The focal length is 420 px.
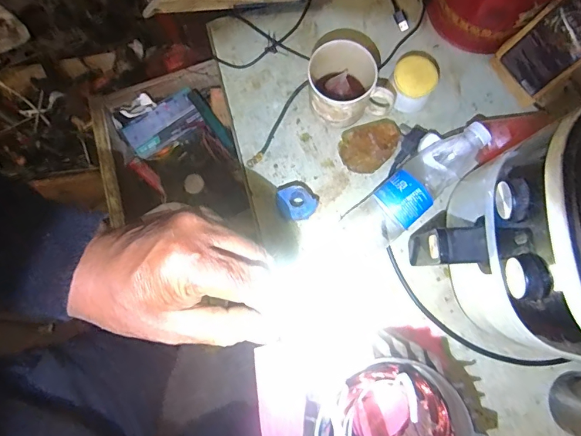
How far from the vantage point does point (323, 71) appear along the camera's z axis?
54.2 cm

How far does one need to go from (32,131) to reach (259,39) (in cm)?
105.8

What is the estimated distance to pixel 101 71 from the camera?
1283 millimetres

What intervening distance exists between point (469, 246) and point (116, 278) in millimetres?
318

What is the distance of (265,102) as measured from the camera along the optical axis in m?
0.592

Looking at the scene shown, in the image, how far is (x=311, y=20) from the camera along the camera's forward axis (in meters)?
0.603

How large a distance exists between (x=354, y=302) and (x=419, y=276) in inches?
3.66

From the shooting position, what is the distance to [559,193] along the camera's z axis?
296 millimetres

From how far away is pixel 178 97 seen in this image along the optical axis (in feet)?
2.310

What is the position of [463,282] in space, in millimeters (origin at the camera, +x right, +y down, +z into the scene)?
(224, 83, 536)

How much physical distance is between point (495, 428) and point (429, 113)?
413mm

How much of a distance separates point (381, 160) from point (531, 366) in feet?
1.044

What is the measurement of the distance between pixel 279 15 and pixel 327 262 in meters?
0.370

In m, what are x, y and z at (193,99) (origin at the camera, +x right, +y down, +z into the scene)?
(-0.162, -0.201, 0.704)

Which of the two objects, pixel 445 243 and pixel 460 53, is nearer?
pixel 445 243

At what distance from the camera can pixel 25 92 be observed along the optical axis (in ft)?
4.400

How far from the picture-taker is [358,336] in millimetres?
521

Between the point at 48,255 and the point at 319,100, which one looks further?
the point at 319,100

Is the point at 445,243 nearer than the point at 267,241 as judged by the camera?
Yes

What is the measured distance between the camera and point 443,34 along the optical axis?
586 mm

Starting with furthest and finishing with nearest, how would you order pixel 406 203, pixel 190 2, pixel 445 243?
pixel 190 2 > pixel 406 203 > pixel 445 243

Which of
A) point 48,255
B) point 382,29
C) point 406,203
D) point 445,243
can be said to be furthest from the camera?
point 382,29

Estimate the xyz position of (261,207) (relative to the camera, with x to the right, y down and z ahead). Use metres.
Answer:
(-0.039, -0.016, 0.569)
